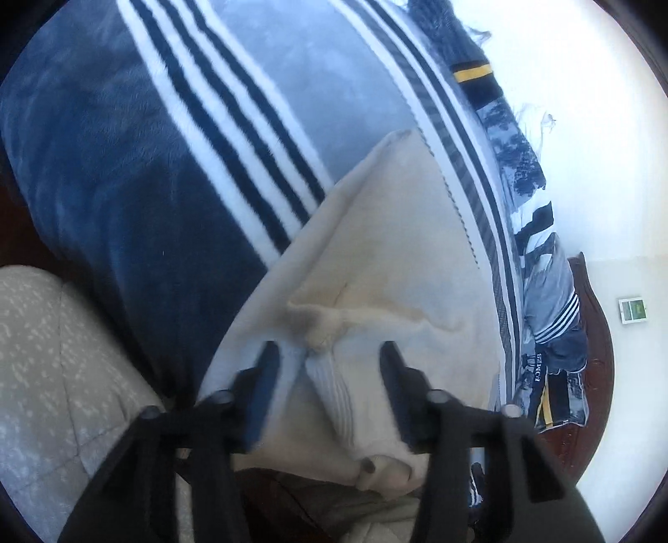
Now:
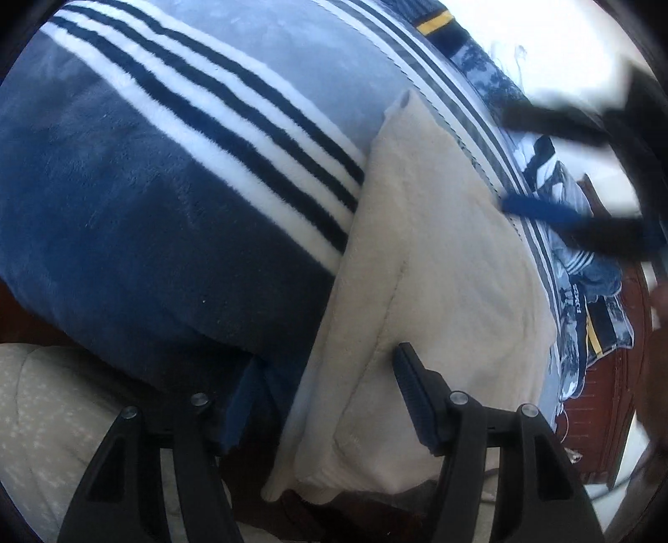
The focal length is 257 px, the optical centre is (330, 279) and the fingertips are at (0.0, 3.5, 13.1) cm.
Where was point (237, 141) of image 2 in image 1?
[227, 146]
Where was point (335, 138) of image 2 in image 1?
[309, 161]
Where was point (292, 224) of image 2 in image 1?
[247, 222]
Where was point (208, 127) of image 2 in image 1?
[209, 128]
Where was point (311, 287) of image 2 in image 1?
[244, 274]
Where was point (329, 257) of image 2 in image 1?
[269, 255]
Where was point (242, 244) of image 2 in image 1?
[206, 231]
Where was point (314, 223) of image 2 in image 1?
[265, 225]
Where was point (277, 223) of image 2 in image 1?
[236, 218]
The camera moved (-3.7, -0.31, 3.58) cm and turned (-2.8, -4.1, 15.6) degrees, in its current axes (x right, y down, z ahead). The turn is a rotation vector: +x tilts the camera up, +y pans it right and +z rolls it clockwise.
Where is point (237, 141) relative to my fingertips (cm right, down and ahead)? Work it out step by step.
Same point in image 1: (227, 146)
Lens distortion: too large to triangulate
Estimated depth ≈ 13.2 cm
Right of the camera ≈ -5.6 cm
Down from the camera ≈ -8.3 cm
Offset = (right, down, depth) - fingertips = (-5.6, -8.3, 13.2) - (0.0, 3.5, 13.1) = (-5.6, -11.8, 0.1) cm
Would the fingertips close on that exact spot? no
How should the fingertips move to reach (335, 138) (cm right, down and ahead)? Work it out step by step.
Same point in image 1: (309, 161)
Lens distortion: too large to triangulate
Estimated depth ≈ 17.7 cm
Right of the camera ≈ 0.4 cm
Down from the camera ≈ -10.8 cm
Offset = (right, down, depth) - fingertips = (0.4, -10.8, 17.7) - (0.0, 3.5, 13.1) = (0.4, -14.3, 4.6) cm
Would the fingertips close on that exact spot? no
